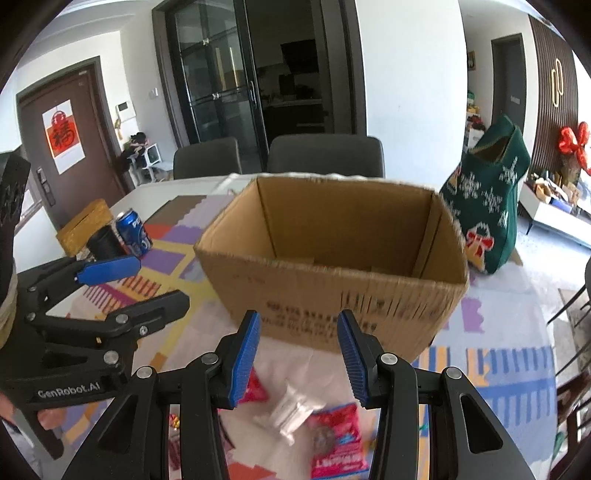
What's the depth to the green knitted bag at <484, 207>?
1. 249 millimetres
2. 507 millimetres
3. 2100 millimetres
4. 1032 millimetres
1
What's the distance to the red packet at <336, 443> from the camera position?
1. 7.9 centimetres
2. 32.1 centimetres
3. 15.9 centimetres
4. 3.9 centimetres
3
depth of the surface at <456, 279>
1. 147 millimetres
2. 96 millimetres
1
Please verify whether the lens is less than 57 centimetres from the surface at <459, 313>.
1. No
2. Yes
2
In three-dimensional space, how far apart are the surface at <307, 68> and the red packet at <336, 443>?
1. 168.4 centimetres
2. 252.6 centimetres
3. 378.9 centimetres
3
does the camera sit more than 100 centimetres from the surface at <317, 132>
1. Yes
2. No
1
